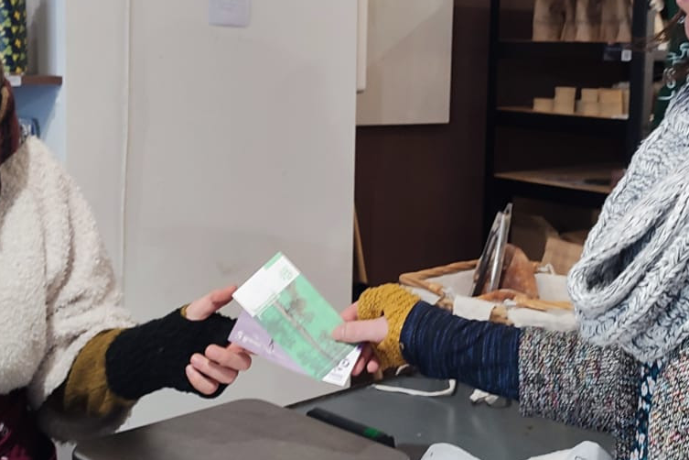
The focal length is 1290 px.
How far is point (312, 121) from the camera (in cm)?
287.0
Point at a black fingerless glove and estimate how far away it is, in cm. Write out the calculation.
Position in the image: (162, 354)
Endpoints: (106, 378), (231, 324)
Size in pixels = √((231 - 106)² + (378 - 324)²) = 136 px
Actual size ≈ 18.4 cm
Distance from the camera = focal length × actual size / size in pixels = 1290 × 18.4 / 136 = 174.5 cm
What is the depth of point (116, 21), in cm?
251.8
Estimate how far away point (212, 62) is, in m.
2.682
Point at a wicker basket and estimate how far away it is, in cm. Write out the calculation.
Position in the image: (490, 297)
Endpoints: (401, 275), (569, 312)
Size in pixels = √((569 - 401)² + (312 - 275)²) = 172 px
Actual size ≈ 28.5 cm
Distance from the camera = focal length × actual size / size in pixels = 1290 × 28.5 / 172 = 213.8 cm
